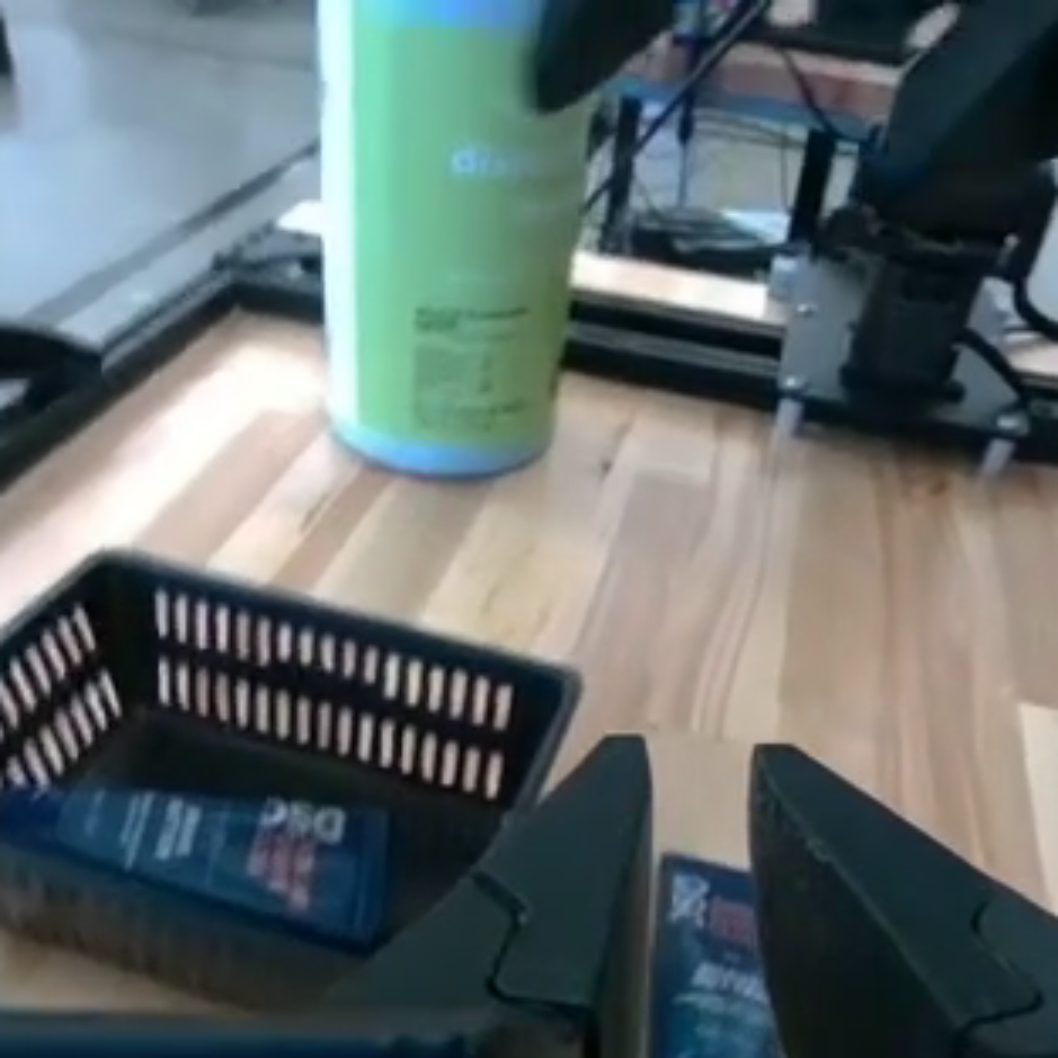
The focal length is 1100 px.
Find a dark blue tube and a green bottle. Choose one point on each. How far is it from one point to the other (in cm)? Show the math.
Dark blue tube: at (714, 1042), depth ≈ 25.5 cm
Green bottle: at (451, 167), depth ≈ 40.8 cm
Offset in the image plane ≈ 28.0 cm
Depth offset = 40.8 − 25.5 = 15.3 cm
Straight-line distance = √(offset in the image plane² + depth offset²) = √(28.0² + 15.3²) = 31.9 cm
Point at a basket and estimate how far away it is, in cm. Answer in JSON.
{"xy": [180, 681], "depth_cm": 34.3}
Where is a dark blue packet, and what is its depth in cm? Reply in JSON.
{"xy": [278, 860], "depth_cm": 29.5}
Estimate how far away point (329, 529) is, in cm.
44.8
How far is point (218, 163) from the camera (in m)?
3.498
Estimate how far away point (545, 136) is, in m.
0.413
